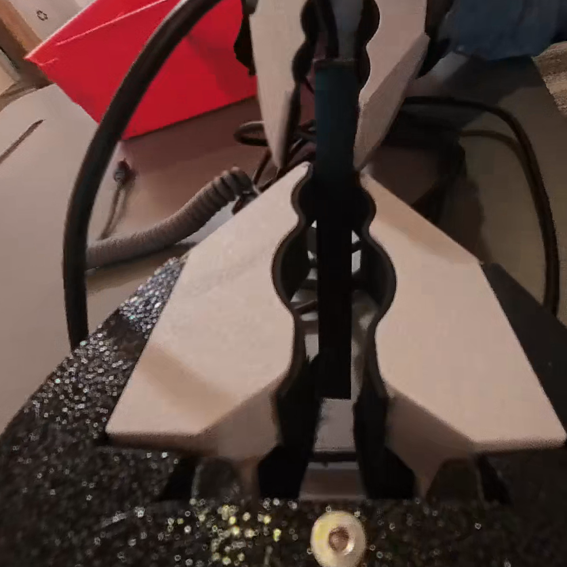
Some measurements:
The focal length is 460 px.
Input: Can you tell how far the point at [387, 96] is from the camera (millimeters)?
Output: 160
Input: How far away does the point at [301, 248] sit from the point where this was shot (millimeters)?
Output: 102
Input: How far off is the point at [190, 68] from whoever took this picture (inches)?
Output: 15.1
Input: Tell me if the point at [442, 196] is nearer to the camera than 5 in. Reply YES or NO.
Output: NO.
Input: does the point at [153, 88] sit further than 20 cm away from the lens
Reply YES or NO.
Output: YES.
